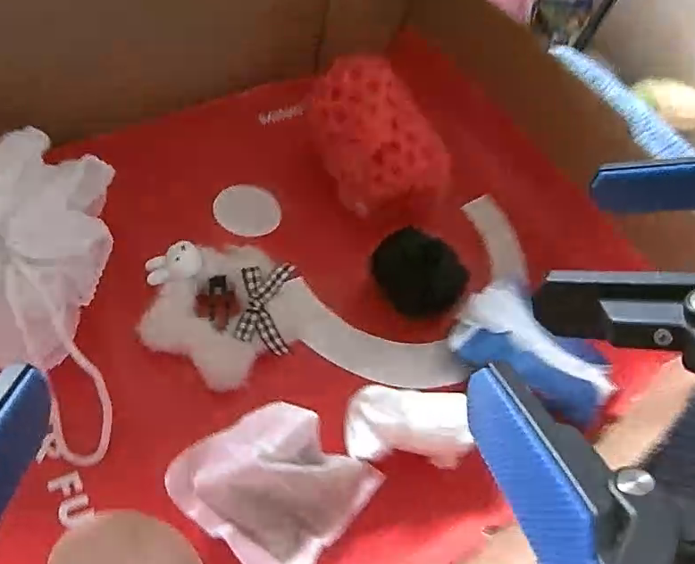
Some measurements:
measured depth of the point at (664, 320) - 11.8 centimeters
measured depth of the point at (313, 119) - 25.0 centimeters
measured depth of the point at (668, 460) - 23.2 centimeters
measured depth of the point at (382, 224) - 26.5 centimeters
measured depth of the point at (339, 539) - 18.0 centimeters
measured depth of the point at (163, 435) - 18.8 centimeters
